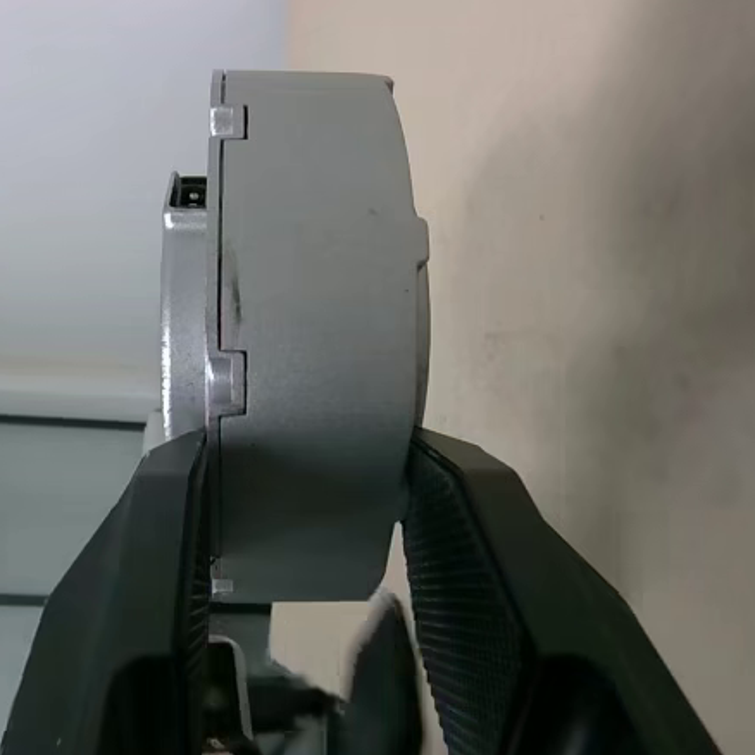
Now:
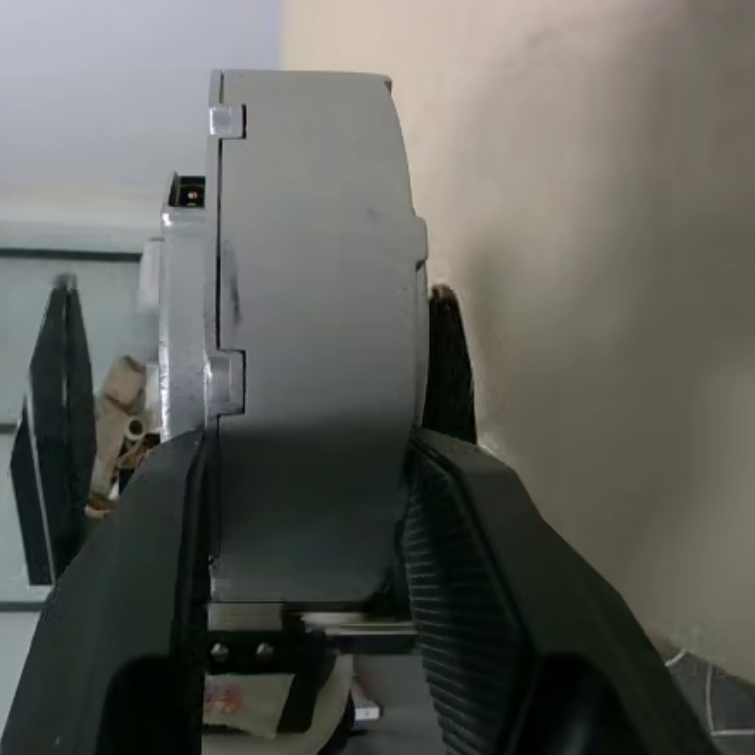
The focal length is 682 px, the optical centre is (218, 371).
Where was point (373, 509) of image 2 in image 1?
on the gripper
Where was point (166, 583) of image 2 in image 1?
on the gripper
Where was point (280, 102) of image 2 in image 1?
moved
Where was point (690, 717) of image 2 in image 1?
on the gripper
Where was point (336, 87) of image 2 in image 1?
moved
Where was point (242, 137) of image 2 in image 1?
moved
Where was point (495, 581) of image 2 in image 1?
on the gripper
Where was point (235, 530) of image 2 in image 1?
on the gripper
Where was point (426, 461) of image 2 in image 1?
on the gripper
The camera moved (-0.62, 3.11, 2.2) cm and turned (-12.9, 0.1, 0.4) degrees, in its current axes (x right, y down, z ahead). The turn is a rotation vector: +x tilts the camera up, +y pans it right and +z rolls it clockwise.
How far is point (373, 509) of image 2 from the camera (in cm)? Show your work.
Same point in image 1: it moves with the camera, so can't triangulate
Depth ≈ 9.1 cm
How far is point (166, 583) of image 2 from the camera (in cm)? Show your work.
Same point in image 1: it moves with the camera, so can't triangulate
Depth ≈ 6.3 cm
